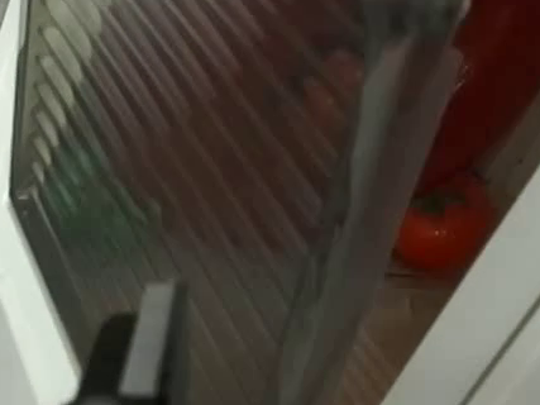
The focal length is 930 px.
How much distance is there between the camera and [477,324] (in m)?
0.175

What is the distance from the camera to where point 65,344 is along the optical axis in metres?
0.332

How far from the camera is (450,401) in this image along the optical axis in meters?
0.179

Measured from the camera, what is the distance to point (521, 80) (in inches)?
20.38

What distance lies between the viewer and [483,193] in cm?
53.2

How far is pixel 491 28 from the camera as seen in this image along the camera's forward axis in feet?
1.580

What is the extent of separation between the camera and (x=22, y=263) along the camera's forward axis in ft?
1.210
